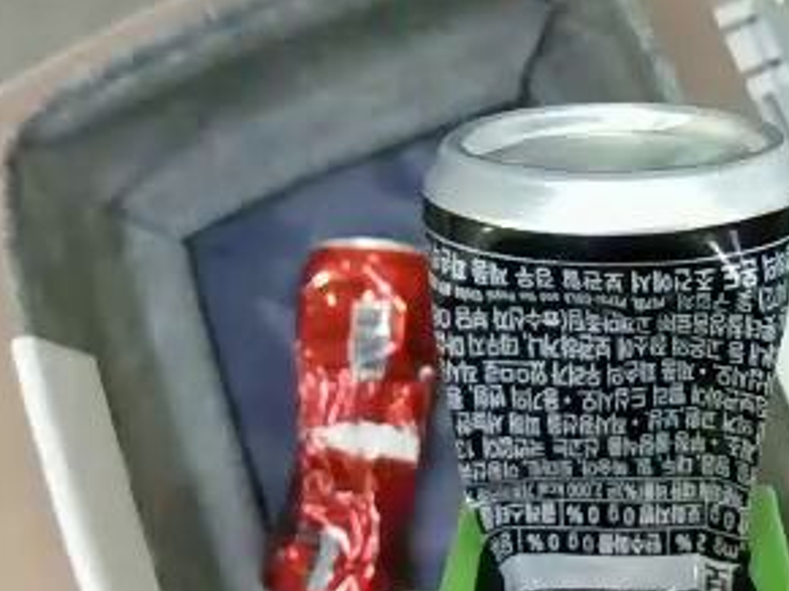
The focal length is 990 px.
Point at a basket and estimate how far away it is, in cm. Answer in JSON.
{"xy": [88, 204], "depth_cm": 35.7}
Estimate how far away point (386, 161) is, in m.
0.385
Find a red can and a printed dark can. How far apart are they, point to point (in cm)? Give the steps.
Red can: pixel (356, 416), depth: about 33.0 cm
Printed dark can: pixel (614, 432), depth: about 11.4 cm
Gap across the image: about 7.5 cm
Depth gap = 33.0 - 11.4 = 21.6 cm
Total distance = sqrt(gap across the image^2 + depth gap^2) = sqrt(7.5^2 + 21.6^2) = 22.9 cm
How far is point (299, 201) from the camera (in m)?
0.387
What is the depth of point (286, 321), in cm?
37.9
